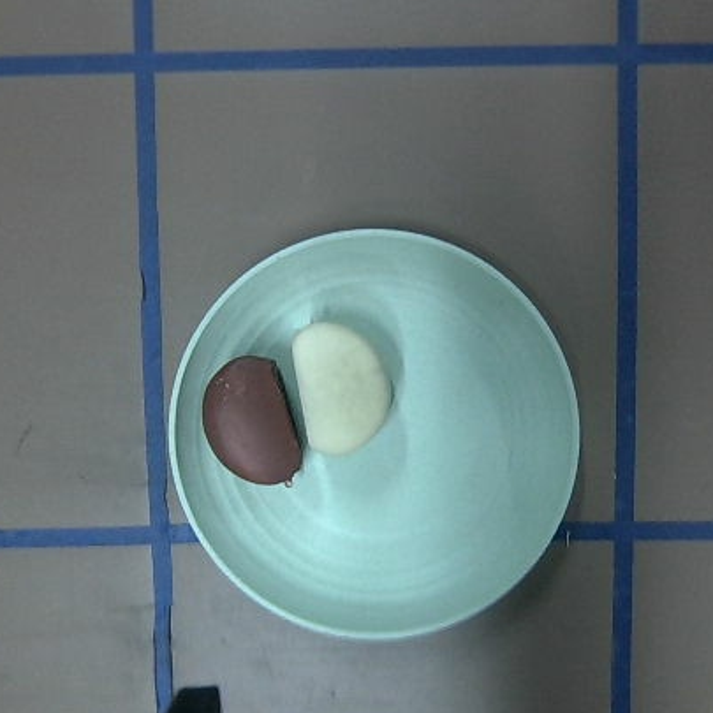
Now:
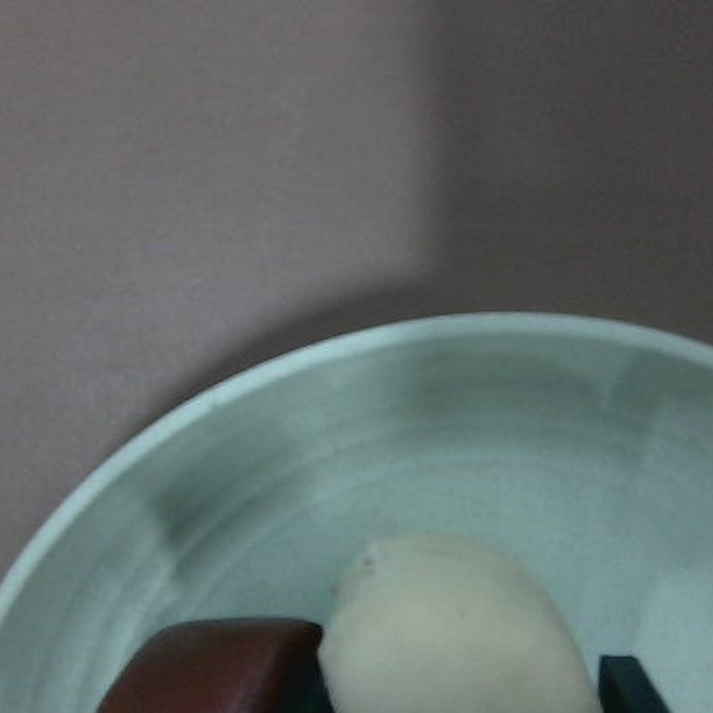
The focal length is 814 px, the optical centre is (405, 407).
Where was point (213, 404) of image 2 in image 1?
[278, 257]
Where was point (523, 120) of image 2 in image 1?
[392, 172]
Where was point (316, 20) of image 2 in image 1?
[319, 138]
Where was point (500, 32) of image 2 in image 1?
[383, 142]
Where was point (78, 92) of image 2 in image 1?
[237, 161]
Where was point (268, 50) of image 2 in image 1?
[302, 147]
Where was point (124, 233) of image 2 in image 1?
[249, 210]
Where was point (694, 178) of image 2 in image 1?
[455, 193]
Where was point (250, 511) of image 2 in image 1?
[288, 311]
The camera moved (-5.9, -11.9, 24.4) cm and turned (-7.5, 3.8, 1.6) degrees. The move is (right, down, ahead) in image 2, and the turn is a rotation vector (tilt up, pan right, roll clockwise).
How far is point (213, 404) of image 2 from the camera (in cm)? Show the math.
Match in image 1: (278, 257)
Lens distortion: small
With the camera's turn undone = (278, 257) rotated by (7.5, -3.8, -1.6) degrees = (211, 145)
Disparity in y = 145 - 404 = -259 px
Pixels from centre = 145 - 407 = -262 px
Depth = (focal length * move down - pixels from centre * move ahead) / disparity = (814 * (-11.9) - (-262) * 24.4) / (-259) = (-9686.6 - (-6392.8)) / (-259) = -3293.8 / (-259) = 12.7 cm
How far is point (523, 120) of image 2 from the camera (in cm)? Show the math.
Match in image 1: (392, 172)
Lens distortion: small
With the camera's turn undone = (392, 172) rotated by (7.5, -3.8, -1.6) degrees = (327, 51)
Disparity in x = 327 - 523 = -196 px
Pixels from centre = 327 - 405 = -78 px
Depth = (focal length * move right - pixels from centre * move ahead) / disparity = (814 * (-5.9) - (-78) * 24.4) / (-196) = (-4802.6 - (-1903.2)) / (-196) = -2899.4 / (-196) = 14.8 cm
